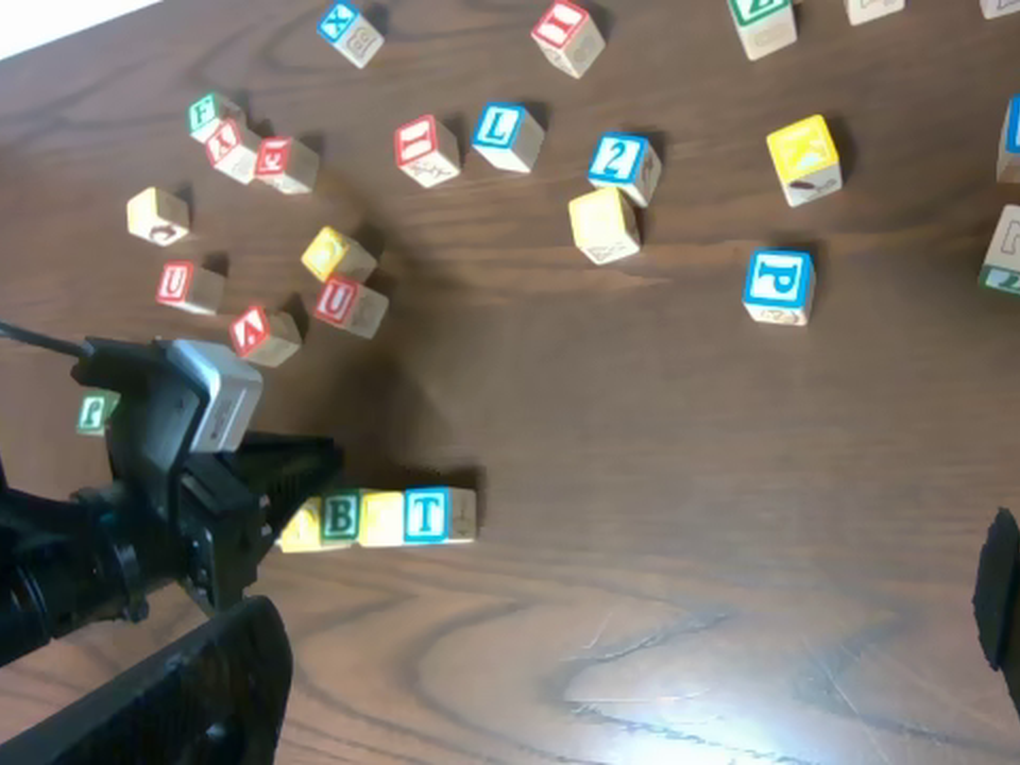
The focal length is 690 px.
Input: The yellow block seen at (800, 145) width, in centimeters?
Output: 2.9
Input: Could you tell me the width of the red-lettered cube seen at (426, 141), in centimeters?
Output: 4.1
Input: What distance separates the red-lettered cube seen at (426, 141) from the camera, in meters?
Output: 0.445
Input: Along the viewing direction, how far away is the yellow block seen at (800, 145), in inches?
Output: 13.9
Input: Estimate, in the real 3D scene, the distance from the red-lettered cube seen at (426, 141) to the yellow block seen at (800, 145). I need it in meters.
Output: 0.238
